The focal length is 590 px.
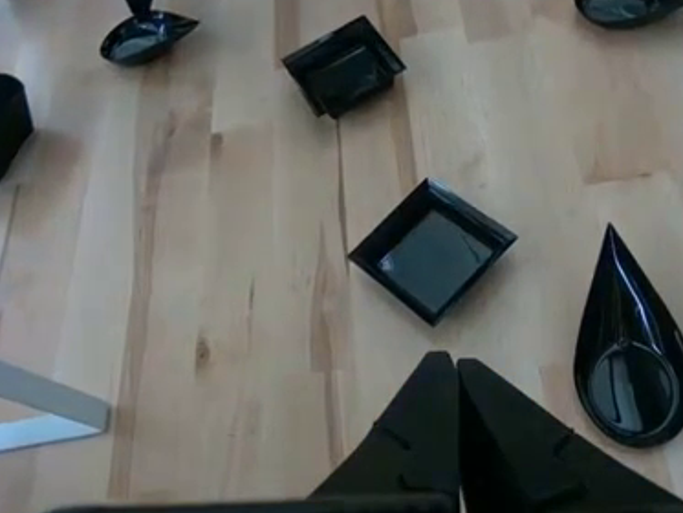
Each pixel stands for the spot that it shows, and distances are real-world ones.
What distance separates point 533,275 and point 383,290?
3.04 inches

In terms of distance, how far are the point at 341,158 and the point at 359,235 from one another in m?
0.057

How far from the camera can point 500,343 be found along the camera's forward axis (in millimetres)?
276

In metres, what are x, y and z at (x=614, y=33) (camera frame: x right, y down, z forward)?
(0.164, -0.134, 0.344)

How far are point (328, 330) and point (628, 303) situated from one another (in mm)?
146

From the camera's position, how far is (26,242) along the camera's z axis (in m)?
0.404

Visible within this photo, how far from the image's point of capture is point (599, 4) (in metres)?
0.345

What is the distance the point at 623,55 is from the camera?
33.5 cm

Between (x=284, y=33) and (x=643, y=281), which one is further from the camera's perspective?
(x=284, y=33)

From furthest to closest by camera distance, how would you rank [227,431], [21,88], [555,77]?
[21,88]
[555,77]
[227,431]

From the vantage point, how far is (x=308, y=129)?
1.245ft

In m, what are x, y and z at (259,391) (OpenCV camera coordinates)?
(-0.041, 0.068, 0.304)

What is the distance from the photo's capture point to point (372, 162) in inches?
13.85

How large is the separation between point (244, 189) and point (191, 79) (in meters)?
0.115

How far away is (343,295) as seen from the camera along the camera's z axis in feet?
1.033

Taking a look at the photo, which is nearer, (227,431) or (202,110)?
(227,431)

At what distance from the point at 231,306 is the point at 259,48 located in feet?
0.652

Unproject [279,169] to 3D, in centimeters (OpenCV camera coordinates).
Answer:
(-3.7, -5.3, 37.1)

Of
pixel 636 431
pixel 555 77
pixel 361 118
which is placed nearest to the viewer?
pixel 636 431

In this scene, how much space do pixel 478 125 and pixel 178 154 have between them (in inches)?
7.69

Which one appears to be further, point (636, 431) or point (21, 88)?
point (21, 88)

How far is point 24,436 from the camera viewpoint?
33.0cm

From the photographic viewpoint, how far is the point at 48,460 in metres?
0.321
